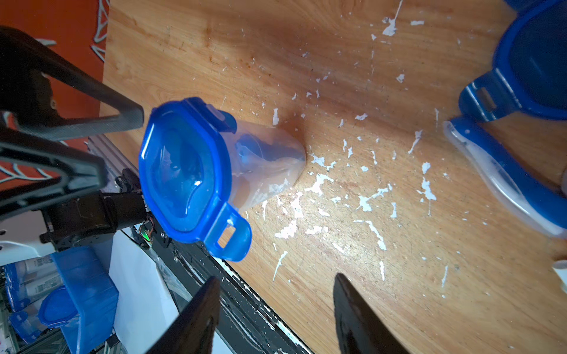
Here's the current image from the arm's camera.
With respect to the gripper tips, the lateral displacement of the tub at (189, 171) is 2 inches left.
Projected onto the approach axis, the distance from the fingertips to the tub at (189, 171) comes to 2 inches.
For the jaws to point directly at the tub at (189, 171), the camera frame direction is up.
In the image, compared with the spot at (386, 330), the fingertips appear higher.
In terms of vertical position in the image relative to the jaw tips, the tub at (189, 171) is further up.
